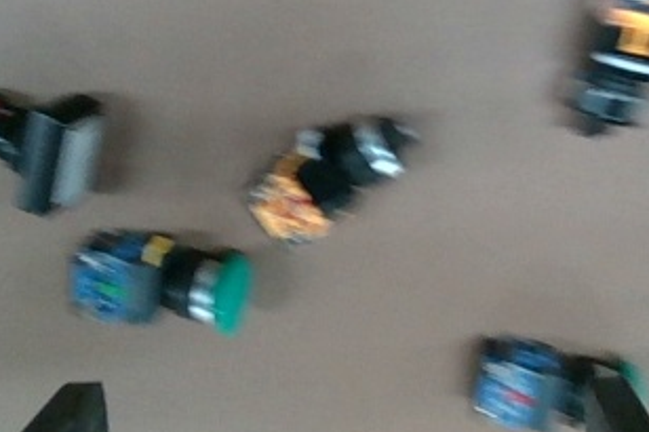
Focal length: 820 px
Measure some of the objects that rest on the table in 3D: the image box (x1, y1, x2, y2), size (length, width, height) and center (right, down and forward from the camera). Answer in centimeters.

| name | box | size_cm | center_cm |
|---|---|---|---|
| small toy truck | [247, 116, 417, 244] | [7.8, 4.0, 2.6] | [0.3, -2.3, 37.7] |
| teal round cap | [213, 251, 253, 337] | [3.8, 1.4, 3.1] | [-4.2, 3.4, 40.7] |

